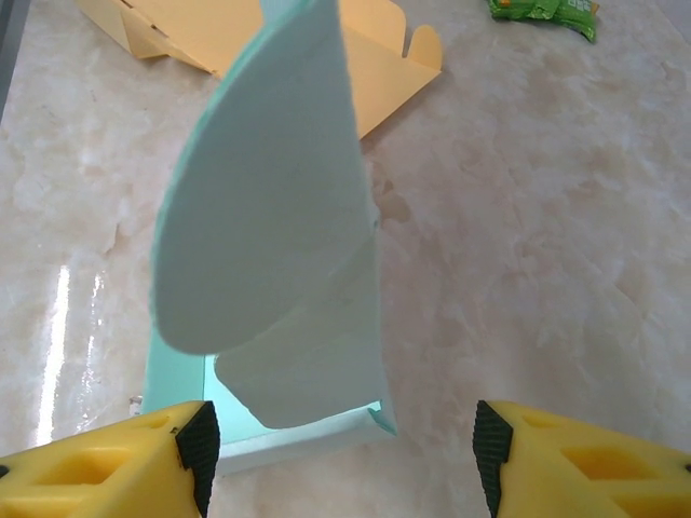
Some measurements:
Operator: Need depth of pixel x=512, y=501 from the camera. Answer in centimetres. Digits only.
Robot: 7.5
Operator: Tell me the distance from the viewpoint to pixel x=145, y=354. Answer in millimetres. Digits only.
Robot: 246
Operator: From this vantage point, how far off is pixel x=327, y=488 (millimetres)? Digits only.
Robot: 229
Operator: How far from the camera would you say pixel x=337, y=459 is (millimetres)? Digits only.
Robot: 237
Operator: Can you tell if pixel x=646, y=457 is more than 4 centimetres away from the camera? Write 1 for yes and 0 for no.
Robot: 1
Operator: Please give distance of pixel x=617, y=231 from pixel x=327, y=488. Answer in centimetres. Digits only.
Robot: 30.1
